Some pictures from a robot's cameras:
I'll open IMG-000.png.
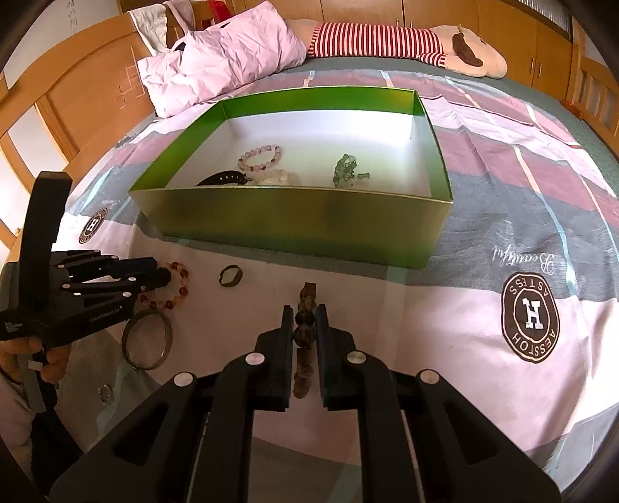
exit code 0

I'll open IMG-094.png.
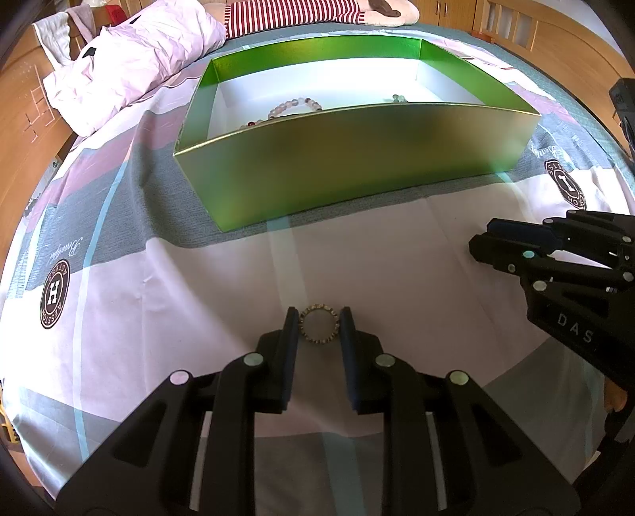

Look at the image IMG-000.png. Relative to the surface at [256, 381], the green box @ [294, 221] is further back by 9.2 cm.
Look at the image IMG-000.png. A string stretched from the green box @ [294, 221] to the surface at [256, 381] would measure 11.3 cm.
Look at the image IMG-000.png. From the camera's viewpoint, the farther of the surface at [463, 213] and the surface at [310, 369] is the surface at [463, 213].
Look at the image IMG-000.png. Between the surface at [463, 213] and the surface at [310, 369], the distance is 19.6 cm.
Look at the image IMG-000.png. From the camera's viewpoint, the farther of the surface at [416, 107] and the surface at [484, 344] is the surface at [416, 107].
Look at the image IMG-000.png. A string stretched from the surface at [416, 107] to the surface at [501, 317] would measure 22.8 cm.
